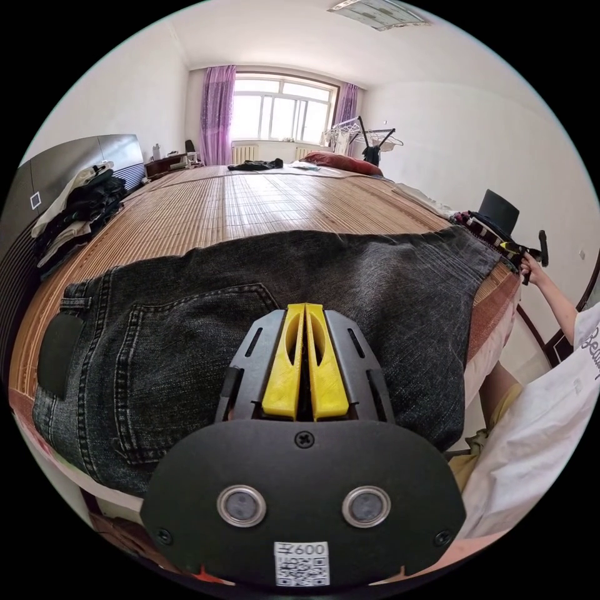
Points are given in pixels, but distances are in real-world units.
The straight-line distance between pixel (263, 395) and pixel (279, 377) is 0.01 meters.
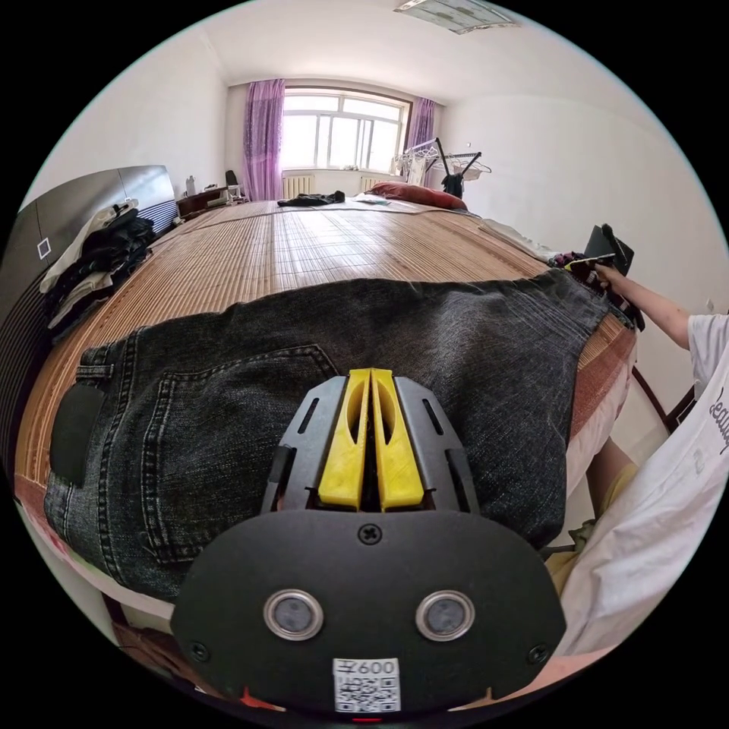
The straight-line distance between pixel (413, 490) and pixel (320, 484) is 0.03 meters.
